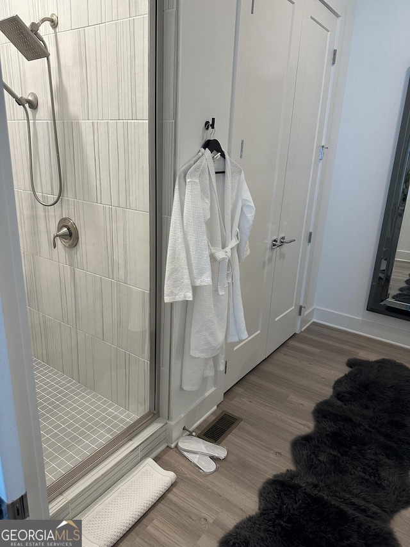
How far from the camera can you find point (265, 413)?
229cm

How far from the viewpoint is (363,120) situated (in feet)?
9.98

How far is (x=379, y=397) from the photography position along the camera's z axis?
2402 millimetres

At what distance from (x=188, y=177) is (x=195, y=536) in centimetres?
142

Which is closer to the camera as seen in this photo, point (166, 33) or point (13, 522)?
point (13, 522)

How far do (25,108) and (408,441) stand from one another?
2626mm

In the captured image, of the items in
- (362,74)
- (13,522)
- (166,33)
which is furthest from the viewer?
(362,74)

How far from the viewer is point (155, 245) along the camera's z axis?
5.75ft

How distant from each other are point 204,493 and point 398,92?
294 cm

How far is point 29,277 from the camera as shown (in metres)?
2.32

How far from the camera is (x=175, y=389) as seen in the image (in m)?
1.91

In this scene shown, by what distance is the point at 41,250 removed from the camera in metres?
2.21

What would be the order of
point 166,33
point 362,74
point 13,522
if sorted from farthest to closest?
1. point 362,74
2. point 166,33
3. point 13,522

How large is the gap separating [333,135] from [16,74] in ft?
7.41

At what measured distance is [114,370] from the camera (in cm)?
209

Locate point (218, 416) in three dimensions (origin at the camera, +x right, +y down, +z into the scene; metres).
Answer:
(0.08, 0.82, 2.23)

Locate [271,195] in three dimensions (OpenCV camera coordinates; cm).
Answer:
(42, -49, 243)

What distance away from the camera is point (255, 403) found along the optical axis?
238 centimetres

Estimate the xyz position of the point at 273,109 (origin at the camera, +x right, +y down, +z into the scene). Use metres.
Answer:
(0.39, -0.92, 2.21)

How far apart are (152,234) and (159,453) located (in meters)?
1.09

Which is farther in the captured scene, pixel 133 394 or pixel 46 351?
pixel 46 351

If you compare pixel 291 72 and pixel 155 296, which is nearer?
pixel 155 296

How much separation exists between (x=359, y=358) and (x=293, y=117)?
182 cm
